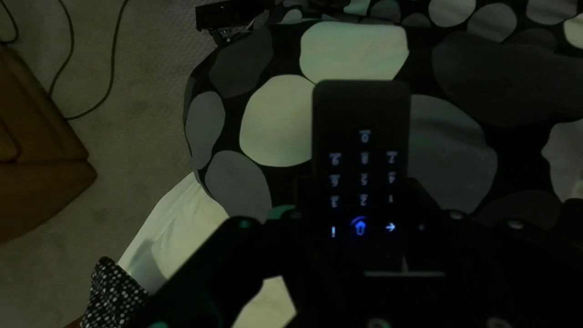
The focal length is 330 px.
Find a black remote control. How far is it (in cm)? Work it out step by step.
Location: (361, 110)
Endpoints: (358, 247), (362, 80)
Size in pixels = sqrt((362 - 358)**2 + (247 - 80)**2) = 167 px
Actual size ~ 7.4 cm
Depth = focal length * actual size / size in pixels = 330 * 7.4 / 167 = 14.6 cm
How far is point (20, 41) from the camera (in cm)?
134.5
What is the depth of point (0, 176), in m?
1.016
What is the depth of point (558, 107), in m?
0.265
